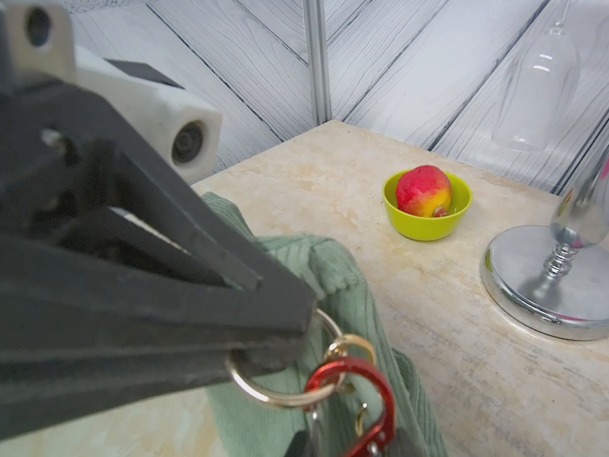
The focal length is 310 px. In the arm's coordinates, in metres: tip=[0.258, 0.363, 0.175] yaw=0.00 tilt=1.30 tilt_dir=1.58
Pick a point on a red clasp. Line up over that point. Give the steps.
Red clasp: at (386, 396)
Where the gripper would land: (349, 433)
Gap right in the picture ≈ 0.011 m
Gap up in the picture ≈ 0.002 m
Picture right, in the arm's axes = (cos(yaw), sin(yaw)) = (cos(0.00), sin(0.00)) = (1.000, 0.000)
Picture up, in the arm's axes = (-sin(yaw), cos(yaw)) = (0.000, 1.000)
Move = gap right * picture right + gap up * picture up = 0.011 * (1.000, 0.000) + 0.002 * (0.000, 1.000) = (0.011, 0.002) m
Goal = tip + move = (0.258, 0.363) + (0.011, 0.002) = (0.269, 0.365) m
Length of the move = sqrt(0.011^2 + 0.002^2) = 0.011 m
Already lined up (within 0.02 m)? 0.011 < 0.02, so yes
